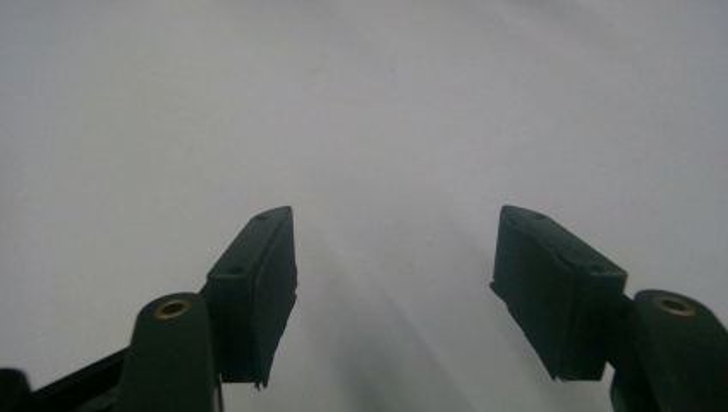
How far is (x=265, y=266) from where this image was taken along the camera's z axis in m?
0.074

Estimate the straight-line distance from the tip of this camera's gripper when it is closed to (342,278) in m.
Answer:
0.041

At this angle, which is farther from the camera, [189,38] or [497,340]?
[189,38]

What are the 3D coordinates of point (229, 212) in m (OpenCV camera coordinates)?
(-0.057, 0.003, 0.159)

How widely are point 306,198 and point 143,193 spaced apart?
0.236ft

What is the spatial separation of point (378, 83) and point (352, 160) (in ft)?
0.203

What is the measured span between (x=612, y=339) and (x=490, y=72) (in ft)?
0.627

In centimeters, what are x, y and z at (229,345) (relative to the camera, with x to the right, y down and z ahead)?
(-2.5, 2.6, 7.0)

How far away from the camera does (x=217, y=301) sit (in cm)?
6.8

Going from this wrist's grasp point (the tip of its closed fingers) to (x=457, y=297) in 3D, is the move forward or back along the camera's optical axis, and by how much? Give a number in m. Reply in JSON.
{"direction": "forward", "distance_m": 0.028}

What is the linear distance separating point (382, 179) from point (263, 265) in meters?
0.106

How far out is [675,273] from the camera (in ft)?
0.492

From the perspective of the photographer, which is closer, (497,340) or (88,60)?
(497,340)

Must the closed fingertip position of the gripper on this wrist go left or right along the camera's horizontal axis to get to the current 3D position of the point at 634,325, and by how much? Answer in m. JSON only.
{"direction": "right", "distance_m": 0.036}

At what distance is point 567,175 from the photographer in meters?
0.178

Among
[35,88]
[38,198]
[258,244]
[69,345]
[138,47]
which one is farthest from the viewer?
[138,47]

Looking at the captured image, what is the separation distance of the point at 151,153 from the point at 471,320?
16.1cm

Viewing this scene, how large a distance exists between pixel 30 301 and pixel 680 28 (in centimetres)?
40.3

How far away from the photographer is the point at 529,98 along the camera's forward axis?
21.2 cm

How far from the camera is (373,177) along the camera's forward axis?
17.3cm

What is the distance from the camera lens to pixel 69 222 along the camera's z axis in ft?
0.504

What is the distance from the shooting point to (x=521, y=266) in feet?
0.278

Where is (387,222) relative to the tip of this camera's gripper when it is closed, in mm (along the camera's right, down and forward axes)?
(1, 1, 47)

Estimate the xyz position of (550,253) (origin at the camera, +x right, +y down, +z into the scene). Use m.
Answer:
(0.038, 0.010, 0.075)

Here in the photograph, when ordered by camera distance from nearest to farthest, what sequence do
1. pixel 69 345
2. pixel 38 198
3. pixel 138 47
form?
1. pixel 69 345
2. pixel 38 198
3. pixel 138 47

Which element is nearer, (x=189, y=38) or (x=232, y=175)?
(x=232, y=175)

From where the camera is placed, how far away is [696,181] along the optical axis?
7.06 inches
